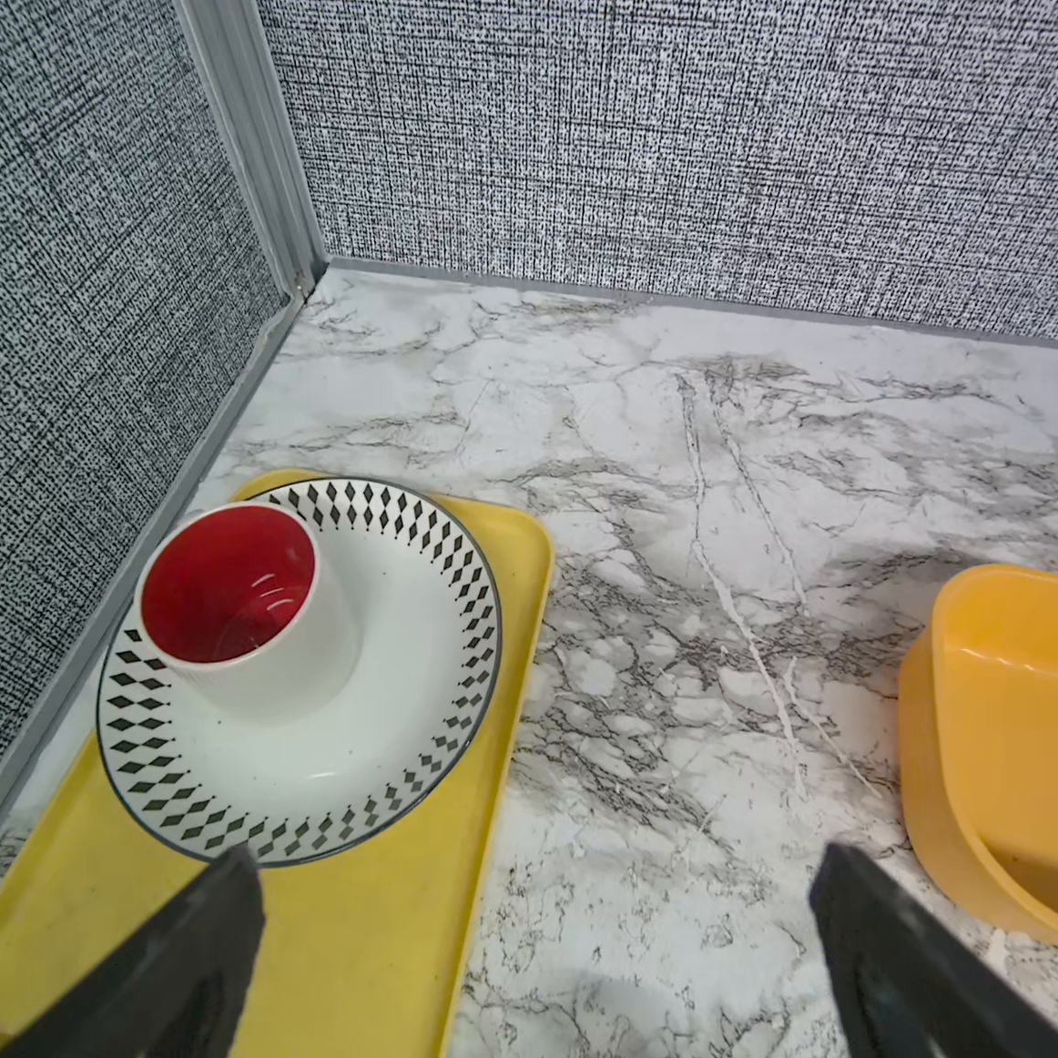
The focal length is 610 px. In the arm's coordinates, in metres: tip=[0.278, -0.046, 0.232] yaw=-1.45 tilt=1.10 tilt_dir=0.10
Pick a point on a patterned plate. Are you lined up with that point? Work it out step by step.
Patterned plate: pixel (392, 710)
Going straight down, the gripper lands at: (516, 956)
Error right in the picture ≈ -0.066 m
Error up in the picture ≈ 0.102 m
Picture right, in the arm's axes = (cos(yaw), sin(yaw)) = (cos(-1.45), sin(-1.45)) = (0.121, -0.993)
Picture up, in the arm's axes = (-sin(yaw), cos(yaw)) = (0.993, 0.121)
Move = error right * picture right + error up * picture up = -0.066 * (0.121, -0.993) + 0.102 * (0.993, 0.121) = (0.093, 0.078) m
New position = tip + move = (0.278, -0.046) + (0.093, 0.078) = (0.371, 0.032) m
Distance to move = sqrt(0.093^2 + 0.078^2) = 0.121 m
Lined up (within 0.02 m)? 0.121 >= 0.02, so no
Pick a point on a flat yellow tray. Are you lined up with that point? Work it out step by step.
Flat yellow tray: pixel (392, 917)
Going straight down, the gripper lands at: (516, 956)
Error right in the picture ≈ -0.057 m
Error up in the picture ≈ 0.014 m
Picture right, in the arm's axes = (cos(yaw), sin(yaw)) = (cos(-1.45), sin(-1.45)) = (0.121, -0.993)
Picture up, in the arm's axes = (-sin(yaw), cos(yaw)) = (0.993, 0.121)
Move = error right * picture right + error up * picture up = -0.057 * (0.121, -0.993) + 0.014 * (0.993, 0.121) = (0.007, 0.058) m
New position = tip + move = (0.278, -0.046) + (0.007, 0.058) = (0.285, 0.012) m
Distance to move = sqrt(0.007^2 + 0.058^2) = 0.058 m
Lined up (within 0.02 m)? 0.058 >= 0.02, so no
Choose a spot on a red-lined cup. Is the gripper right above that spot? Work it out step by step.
Red-lined cup: pixel (243, 595)
Going straight down, the gripper lands at: (516, 956)
Error right in the picture ≈ -0.144 m
Error up in the picture ≈ 0.145 m
Picture right, in the arm's axes = (cos(yaw), sin(yaw)) = (cos(-1.45), sin(-1.45)) = (0.121, -0.993)
Picture up, in the arm's axes = (-sin(yaw), cos(yaw)) = (0.993, 0.121)
Move = error right * picture right + error up * picture up = -0.144 * (0.121, -0.993) + 0.145 * (0.993, 0.121) = (0.127, 0.161) m
New position = tip + move = (0.278, -0.046) + (0.127, 0.161) = (0.405, 0.115) m
Distance to move = sqrt(0.127^2 + 0.161^2) = 0.205 m
Lined up (within 0.02 m)? 0.205 >= 0.02, so no
